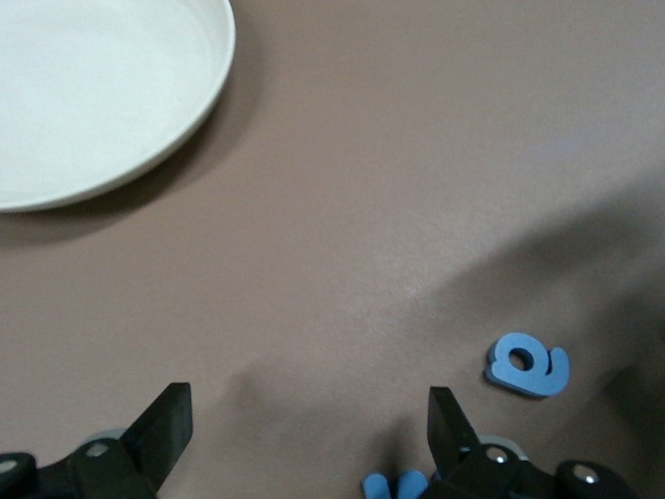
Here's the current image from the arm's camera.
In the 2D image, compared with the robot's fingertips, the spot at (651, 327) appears higher.
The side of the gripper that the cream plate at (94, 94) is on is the left.
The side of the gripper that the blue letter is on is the right.
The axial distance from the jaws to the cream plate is 2.9 in.
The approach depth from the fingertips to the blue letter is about 0.6 in.
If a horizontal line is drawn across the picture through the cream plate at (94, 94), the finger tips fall below it.
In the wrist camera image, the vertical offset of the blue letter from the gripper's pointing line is 0.5 in up.
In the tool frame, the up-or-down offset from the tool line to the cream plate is 5.8 in up.
